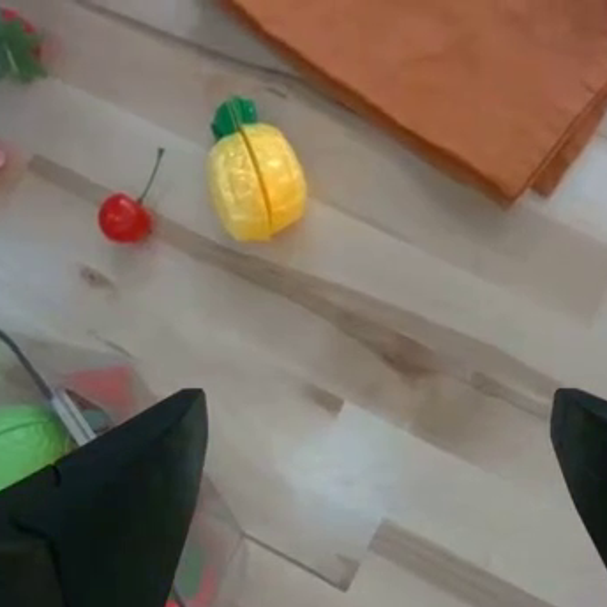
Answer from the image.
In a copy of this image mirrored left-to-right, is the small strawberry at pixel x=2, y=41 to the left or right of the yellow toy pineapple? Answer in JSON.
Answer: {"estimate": "right"}
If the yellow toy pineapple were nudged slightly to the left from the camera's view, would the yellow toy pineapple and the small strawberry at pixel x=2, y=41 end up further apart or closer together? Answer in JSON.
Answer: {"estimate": "closer together"}
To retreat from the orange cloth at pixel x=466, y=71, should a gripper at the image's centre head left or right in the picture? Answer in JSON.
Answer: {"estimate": "left"}
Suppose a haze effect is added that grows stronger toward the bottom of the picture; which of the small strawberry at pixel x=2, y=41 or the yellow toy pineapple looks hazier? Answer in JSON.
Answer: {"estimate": "the yellow toy pineapple"}
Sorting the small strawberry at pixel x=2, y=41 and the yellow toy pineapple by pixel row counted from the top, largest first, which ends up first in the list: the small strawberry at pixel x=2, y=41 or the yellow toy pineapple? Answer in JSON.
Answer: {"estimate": "the yellow toy pineapple"}
